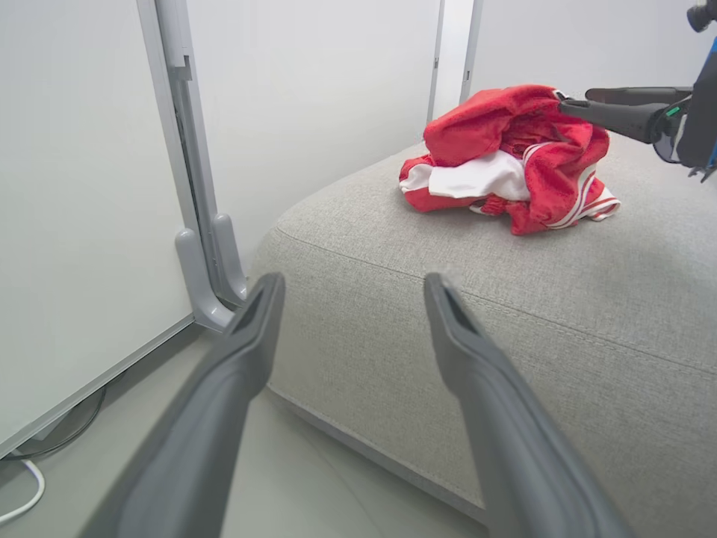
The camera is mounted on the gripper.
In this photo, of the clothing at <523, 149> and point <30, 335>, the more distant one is point <30, 335>.
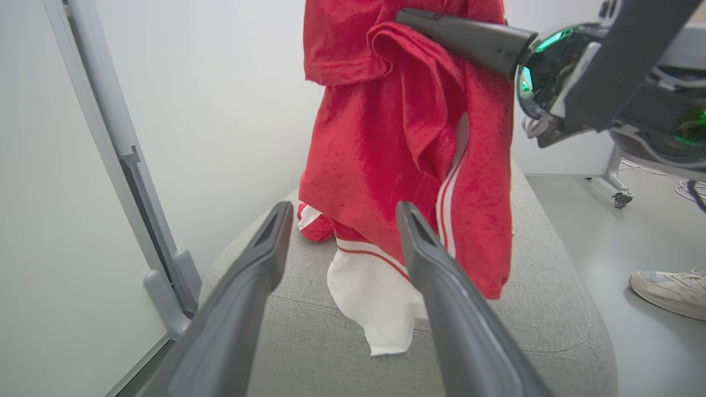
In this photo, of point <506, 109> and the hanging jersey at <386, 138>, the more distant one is the hanging jersey at <386, 138>.
